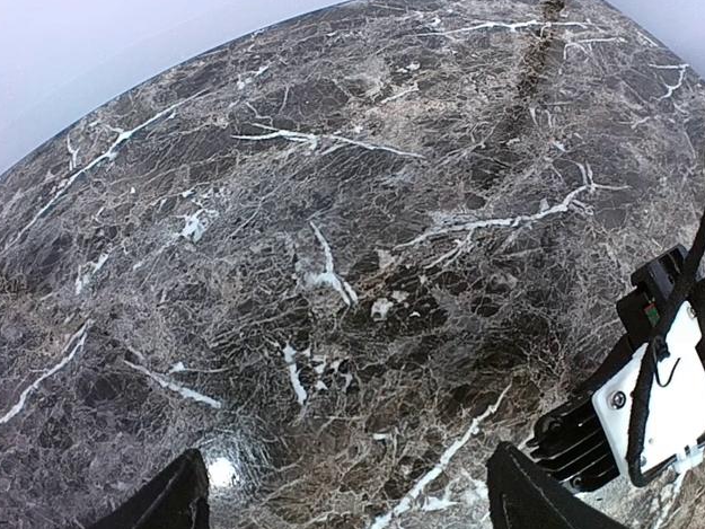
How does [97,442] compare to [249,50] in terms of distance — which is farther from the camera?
[249,50]

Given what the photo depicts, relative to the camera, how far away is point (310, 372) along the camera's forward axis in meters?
0.236

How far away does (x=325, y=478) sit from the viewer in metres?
0.207

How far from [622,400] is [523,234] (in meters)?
0.180

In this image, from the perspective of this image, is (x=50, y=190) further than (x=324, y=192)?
Yes

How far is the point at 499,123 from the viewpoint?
0.319 m

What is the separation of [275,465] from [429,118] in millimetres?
298

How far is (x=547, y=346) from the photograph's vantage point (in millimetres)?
234

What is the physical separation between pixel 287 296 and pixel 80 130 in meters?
0.342

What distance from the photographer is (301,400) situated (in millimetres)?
229

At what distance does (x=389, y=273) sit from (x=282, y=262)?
7.5 centimetres

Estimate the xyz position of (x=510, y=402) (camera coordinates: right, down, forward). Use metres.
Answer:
(0.100, 0.087, 0.221)

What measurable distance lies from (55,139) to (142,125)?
0.465 ft

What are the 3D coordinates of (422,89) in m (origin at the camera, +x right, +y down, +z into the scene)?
(0.067, -0.166, 0.340)

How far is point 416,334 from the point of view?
24.3 cm

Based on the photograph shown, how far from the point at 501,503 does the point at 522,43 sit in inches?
18.37

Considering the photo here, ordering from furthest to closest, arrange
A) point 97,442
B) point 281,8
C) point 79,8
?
point 281,8
point 79,8
point 97,442

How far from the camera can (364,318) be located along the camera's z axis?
25.0cm

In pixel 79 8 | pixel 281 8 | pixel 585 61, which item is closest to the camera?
pixel 79 8

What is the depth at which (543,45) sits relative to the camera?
0.376 m

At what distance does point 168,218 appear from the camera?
293 mm

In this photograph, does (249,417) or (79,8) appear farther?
(79,8)

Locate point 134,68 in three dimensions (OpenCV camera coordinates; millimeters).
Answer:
(-271, -247, 389)
